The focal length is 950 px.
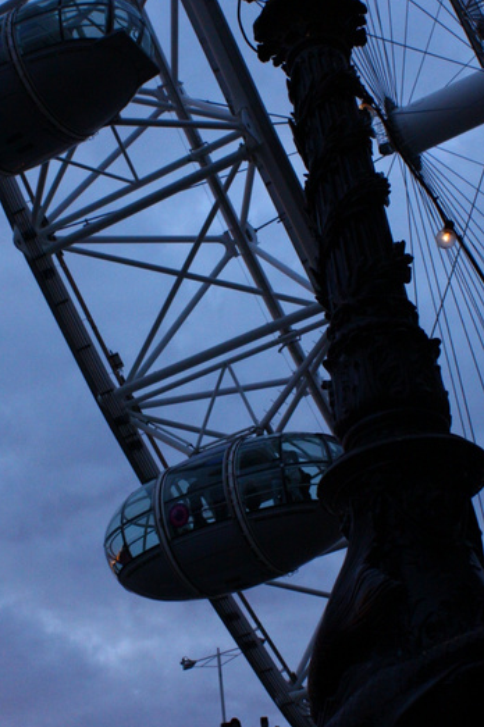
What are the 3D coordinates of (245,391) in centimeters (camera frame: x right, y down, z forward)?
(5, 48, 1633)

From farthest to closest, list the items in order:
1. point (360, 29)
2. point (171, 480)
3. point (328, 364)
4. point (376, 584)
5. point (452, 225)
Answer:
point (171, 480)
point (452, 225)
point (360, 29)
point (328, 364)
point (376, 584)

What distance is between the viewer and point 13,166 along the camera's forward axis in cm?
1278

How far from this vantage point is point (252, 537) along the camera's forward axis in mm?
13130

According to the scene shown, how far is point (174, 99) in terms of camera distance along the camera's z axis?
50.0 feet

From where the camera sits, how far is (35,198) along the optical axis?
16211 millimetres

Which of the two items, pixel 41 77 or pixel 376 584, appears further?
pixel 41 77

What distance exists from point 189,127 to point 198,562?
6.69 m

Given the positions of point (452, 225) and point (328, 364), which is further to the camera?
point (452, 225)

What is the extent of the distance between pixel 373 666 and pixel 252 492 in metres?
10.8

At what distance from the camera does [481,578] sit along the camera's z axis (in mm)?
2467

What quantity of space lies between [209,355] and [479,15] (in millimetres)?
16351

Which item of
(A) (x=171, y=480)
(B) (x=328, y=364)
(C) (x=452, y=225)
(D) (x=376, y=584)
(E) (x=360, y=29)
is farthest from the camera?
(A) (x=171, y=480)

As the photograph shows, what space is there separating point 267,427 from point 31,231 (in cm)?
535

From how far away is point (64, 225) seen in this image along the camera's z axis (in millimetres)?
16042

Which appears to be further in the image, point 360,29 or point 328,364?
point 360,29

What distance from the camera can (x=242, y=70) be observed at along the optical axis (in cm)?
1493

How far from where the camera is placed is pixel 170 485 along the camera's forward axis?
543 inches

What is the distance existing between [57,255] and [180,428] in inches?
146

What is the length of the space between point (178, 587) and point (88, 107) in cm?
694

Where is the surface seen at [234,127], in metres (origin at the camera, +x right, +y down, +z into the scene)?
(-0.13, -3.70, 14.85)

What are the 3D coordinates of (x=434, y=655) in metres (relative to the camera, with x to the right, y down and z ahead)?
(0.44, 0.67, 2.23)

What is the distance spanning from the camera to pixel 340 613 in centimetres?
248
